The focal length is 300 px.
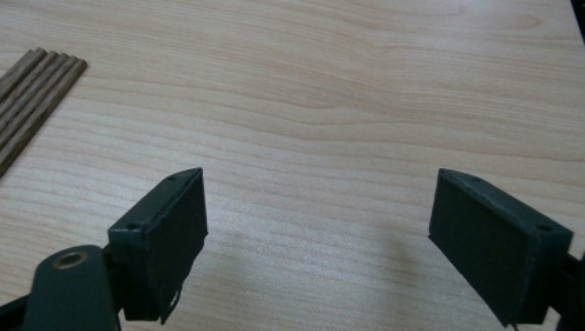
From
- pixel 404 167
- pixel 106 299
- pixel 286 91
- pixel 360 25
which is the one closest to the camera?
pixel 106 299

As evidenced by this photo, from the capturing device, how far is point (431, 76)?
0.514ft

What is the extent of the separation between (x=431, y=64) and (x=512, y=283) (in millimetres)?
128

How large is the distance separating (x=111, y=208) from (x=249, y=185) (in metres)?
0.058

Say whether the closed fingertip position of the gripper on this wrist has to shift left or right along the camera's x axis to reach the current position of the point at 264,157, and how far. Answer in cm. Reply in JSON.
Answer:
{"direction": "left", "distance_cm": 2.1}

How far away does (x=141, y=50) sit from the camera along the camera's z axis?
0.168 m

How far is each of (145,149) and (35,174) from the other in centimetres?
4.8

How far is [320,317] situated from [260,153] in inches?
2.78

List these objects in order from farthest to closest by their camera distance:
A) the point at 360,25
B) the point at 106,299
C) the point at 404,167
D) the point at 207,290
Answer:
the point at 360,25, the point at 404,167, the point at 207,290, the point at 106,299

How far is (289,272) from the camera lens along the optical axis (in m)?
0.111

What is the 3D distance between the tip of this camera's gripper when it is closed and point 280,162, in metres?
0.026

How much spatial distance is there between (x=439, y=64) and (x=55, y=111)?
0.200 m

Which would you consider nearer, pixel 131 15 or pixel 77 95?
pixel 77 95

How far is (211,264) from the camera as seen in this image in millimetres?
113

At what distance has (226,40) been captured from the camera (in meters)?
0.171

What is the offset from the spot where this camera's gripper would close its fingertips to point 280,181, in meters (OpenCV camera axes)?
(-0.013, 0.000, 0.016)

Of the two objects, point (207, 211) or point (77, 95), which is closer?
point (207, 211)

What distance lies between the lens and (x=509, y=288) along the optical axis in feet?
0.215

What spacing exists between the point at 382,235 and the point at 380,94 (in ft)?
0.236

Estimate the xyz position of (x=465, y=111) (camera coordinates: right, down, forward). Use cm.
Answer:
(8.5, -2.7, 14.6)

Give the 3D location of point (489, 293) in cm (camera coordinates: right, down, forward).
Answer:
(4.8, 3.1, 7.1)

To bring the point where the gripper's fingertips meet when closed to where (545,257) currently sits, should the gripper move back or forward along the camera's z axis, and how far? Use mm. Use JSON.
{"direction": "back", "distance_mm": 52}

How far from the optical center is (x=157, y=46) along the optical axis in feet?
0.555

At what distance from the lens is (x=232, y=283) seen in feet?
0.359

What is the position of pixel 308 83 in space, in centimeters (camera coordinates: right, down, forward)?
(0.9, -4.2, 15.5)

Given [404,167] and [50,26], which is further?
[50,26]

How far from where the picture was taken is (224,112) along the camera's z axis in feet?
0.480
